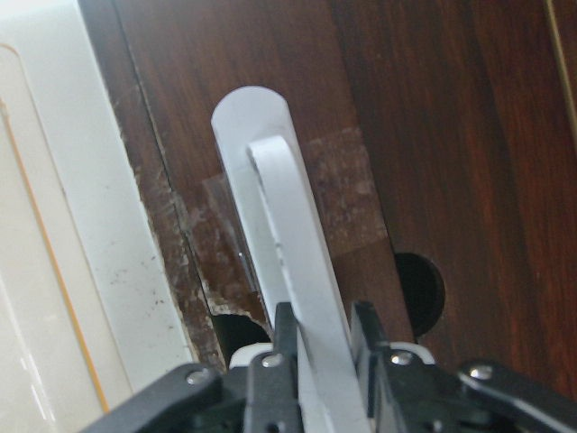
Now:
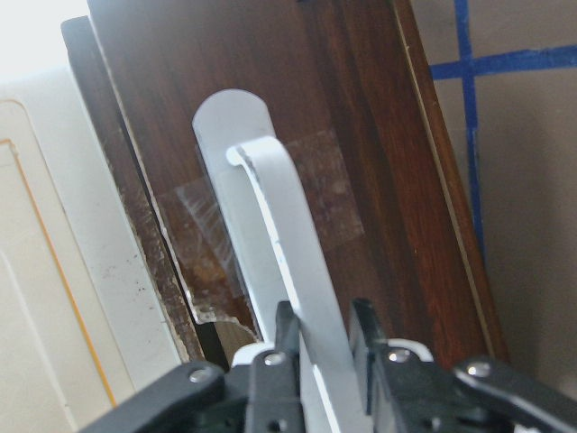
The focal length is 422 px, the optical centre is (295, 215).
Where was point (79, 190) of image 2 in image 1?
[84, 167]
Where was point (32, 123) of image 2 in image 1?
[27, 75]
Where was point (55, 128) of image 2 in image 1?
[55, 83]
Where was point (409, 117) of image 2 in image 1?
[546, 81]
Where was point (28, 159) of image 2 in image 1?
[21, 123]
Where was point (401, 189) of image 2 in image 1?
[525, 185]
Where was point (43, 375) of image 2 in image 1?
[34, 402]
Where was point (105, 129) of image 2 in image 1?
[118, 85]
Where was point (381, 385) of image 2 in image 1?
on the gripper
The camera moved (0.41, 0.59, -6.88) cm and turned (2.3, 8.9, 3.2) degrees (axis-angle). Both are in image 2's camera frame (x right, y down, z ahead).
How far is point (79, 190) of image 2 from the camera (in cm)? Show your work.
Same point in image 1: (84, 167)
Lens distortion: small
Corrected for the turn = (84, 167) rotated by (-2.3, -8.9, -3.2) degrees = (-7, 195)
Parallax in x = -7 - 79 = -86 px
Pixels from centre = -7 - 295 = -302 px
Depth = (focal length × move right - pixels from centre × move ahead) / parallax = (422 × 0.41 - (-302) × (-6.88)) / (-86) = (173.02 - 2077.76) / (-86) = -1904.74 / (-86) = 22.1 cm
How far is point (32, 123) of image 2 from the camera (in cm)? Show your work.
Same point in image 1: (27, 75)
Lens distortion: small
Corrected for the turn = (27, 75) rotated by (-2.3, -8.9, -3.2) degrees = (-80, 96)
Parallax in x = -80 - 32 = -112 px
Pixels from centre = -80 - 295 = -375 px
Depth = (focal length × move right - pixels from centre × move ahead) / parallax = (422 × 0.41 - (-375) × (-6.88)) / (-112) = (173.02 - 2580) / (-112) = -2406.98 / (-112) = 21.5 cm
